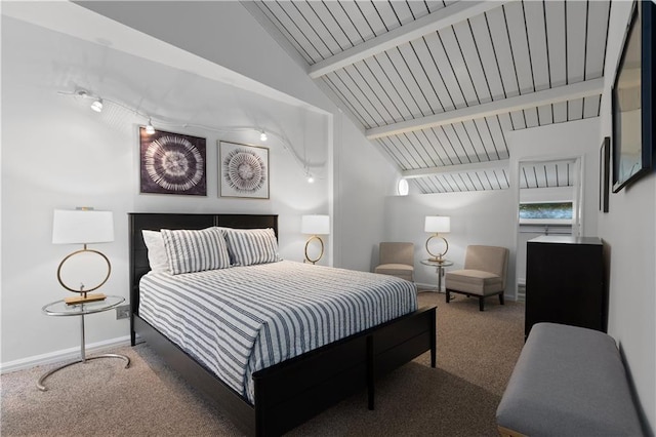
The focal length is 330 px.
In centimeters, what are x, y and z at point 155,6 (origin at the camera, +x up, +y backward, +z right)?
(184, -288, -150)

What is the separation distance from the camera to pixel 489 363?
262 centimetres

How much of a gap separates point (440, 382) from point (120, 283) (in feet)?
9.38

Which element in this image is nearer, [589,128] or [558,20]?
[558,20]

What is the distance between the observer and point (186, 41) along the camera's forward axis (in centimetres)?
310

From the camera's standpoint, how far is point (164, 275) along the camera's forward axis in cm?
288

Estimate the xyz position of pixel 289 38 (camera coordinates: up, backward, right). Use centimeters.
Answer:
(230, -423, -49)

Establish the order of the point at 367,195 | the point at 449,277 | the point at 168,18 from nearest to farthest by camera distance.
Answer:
1. the point at 168,18
2. the point at 449,277
3. the point at 367,195

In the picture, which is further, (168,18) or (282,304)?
(168,18)

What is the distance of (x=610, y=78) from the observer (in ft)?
9.53

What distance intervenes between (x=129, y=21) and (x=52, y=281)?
7.28ft

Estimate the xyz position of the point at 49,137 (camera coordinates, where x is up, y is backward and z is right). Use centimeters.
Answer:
(65, -269, -226)

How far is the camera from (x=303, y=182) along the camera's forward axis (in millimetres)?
4727

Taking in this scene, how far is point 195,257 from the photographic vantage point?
9.89 ft

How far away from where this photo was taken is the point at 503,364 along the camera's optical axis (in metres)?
2.61

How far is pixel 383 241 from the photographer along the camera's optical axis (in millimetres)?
6098

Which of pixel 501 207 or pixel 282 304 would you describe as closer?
pixel 282 304

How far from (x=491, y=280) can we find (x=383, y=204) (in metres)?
2.41

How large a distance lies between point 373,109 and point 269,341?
4405 mm

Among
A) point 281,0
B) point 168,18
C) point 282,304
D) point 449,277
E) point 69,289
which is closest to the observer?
point 282,304

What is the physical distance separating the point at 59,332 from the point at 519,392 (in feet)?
10.9

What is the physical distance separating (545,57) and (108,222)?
4633mm

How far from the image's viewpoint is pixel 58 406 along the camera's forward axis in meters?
2.05
